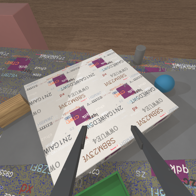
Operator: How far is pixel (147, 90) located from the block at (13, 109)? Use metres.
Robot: 0.283 metres
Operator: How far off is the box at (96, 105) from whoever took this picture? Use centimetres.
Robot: 22.6 centimetres
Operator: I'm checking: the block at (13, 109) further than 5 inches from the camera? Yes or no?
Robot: yes
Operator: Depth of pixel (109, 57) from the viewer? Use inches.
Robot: 11.9 inches
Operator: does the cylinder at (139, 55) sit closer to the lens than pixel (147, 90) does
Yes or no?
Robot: no
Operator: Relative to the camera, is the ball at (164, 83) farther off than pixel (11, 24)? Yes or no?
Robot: no
